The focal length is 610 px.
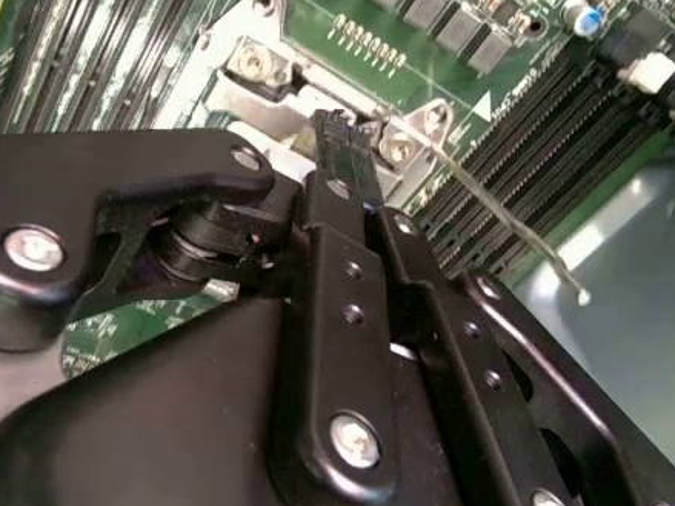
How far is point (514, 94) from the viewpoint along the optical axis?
17.3 cm

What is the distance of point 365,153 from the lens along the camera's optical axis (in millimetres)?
162

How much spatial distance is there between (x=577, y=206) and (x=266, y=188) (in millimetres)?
119

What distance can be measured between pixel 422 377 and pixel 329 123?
0.083 m

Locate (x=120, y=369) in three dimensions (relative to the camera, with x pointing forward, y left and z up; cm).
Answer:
(6.8, 2.5, -1.3)

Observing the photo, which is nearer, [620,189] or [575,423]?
[575,423]

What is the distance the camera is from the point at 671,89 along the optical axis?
157 mm

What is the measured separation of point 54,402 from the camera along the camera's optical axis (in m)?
0.061

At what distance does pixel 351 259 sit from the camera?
104 millimetres

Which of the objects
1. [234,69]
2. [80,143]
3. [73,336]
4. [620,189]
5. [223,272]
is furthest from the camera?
[73,336]

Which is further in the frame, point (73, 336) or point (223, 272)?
point (73, 336)

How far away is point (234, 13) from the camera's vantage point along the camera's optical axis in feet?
0.502

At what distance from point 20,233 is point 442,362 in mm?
63

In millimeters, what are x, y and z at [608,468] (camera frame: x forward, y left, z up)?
(102, -44, -35)

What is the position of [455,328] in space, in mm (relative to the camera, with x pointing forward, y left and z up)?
(101, -19, -12)

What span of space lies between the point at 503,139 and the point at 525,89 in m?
0.014

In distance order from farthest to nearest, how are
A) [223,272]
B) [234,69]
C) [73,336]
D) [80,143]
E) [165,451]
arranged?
[73,336]
[234,69]
[223,272]
[80,143]
[165,451]

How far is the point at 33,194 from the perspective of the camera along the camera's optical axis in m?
0.077

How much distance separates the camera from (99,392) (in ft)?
0.207

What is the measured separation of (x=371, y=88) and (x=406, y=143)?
0.060 ft

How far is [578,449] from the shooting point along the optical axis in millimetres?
108

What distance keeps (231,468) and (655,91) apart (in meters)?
0.142
